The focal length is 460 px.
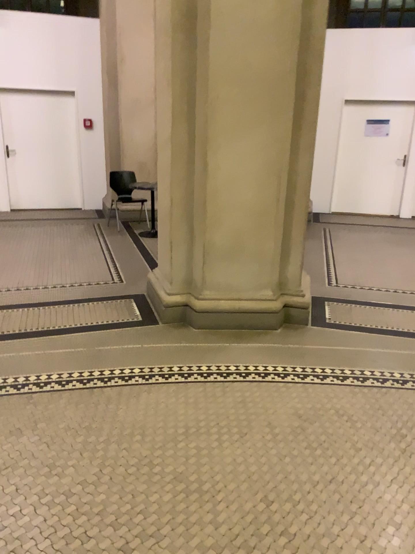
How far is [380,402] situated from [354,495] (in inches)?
31.5

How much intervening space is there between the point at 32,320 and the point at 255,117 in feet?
7.47

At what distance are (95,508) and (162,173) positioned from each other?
2.58 m

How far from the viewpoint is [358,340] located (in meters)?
3.46

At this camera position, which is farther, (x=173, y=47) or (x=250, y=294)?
(x=250, y=294)

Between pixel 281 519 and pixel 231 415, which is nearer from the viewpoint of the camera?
pixel 281 519

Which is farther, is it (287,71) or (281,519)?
(287,71)

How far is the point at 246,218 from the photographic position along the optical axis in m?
3.40

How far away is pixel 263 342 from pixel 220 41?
208 centimetres

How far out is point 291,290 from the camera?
12.2 ft

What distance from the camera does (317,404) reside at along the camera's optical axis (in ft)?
8.57

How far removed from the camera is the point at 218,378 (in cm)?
287

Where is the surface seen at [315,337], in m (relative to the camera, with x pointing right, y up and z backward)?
(0.83, -0.51, -3.47)

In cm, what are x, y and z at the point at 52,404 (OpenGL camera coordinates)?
(-87, -75, -256)

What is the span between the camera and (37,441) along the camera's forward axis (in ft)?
7.38

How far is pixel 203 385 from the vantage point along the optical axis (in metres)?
2.79

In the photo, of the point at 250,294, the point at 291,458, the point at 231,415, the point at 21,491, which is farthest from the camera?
the point at 250,294

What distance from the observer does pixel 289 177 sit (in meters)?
3.36

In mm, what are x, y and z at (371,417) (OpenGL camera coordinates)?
(905, -803, -2500)

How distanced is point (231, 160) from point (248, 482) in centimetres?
212

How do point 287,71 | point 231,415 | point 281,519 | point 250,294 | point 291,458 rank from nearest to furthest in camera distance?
point 281,519
point 291,458
point 231,415
point 287,71
point 250,294

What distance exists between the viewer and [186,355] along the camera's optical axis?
306cm

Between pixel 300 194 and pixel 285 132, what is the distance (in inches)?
18.6
